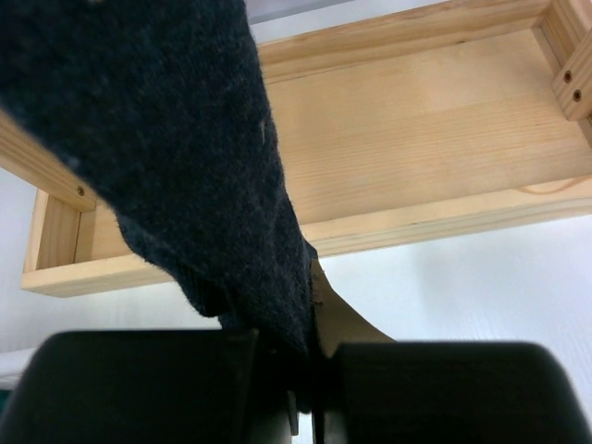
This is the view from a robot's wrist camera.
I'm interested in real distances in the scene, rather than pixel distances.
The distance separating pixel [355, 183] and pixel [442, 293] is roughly 5 inches.
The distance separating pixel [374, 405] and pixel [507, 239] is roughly 14 inches.
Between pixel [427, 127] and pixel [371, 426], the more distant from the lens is pixel [427, 127].
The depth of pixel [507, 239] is 13 inches.
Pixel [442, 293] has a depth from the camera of 12 inches.
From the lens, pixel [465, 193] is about 13 inches away.
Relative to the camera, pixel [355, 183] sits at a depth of 14 inches.
